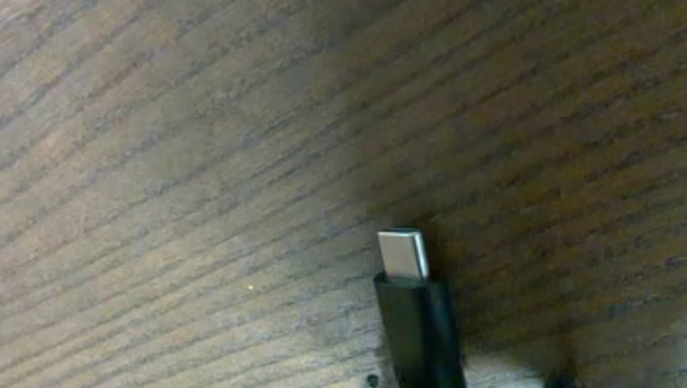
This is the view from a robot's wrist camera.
Query: Calculate the distance from point (108, 139) to point (602, 326). Use centimetres.
Result: 8.4
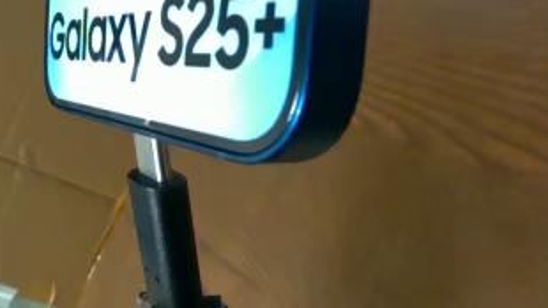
Query: Calculate the distance from point (373, 144) to point (126, 231). Use centimetres.
Result: 48.9
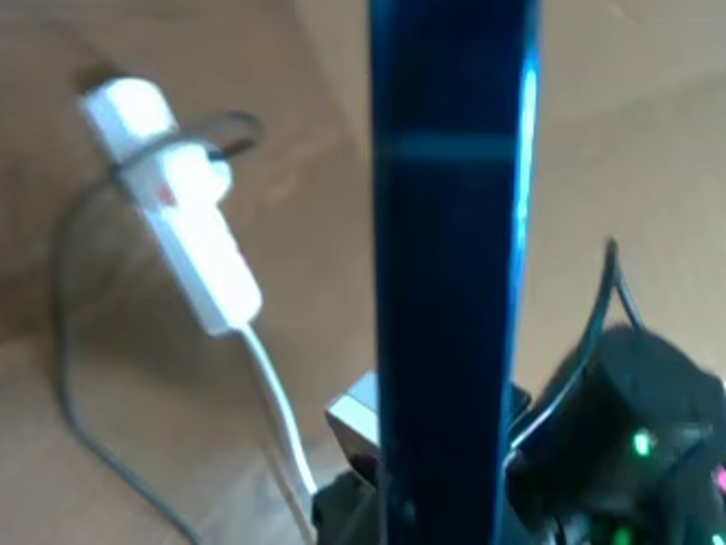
Query: Calculate the distance from point (700, 248) to point (261, 62). Use centimetres.
Result: 57.2
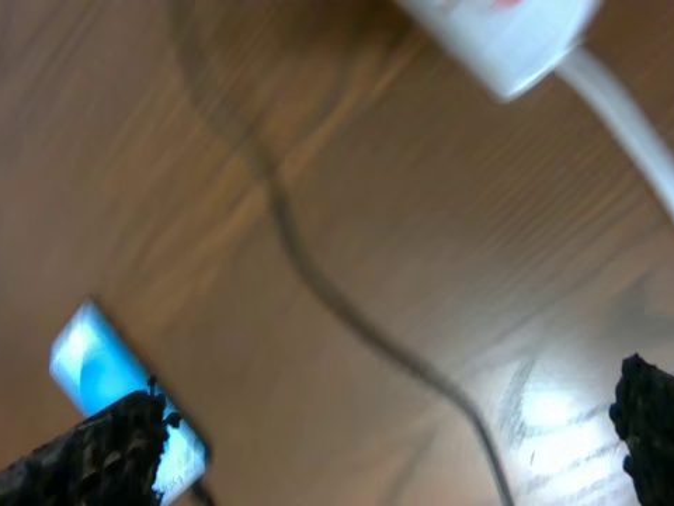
Query: Calculate the distance from point (653, 345) to point (473, 70). Use centimetres.
Result: 18.8
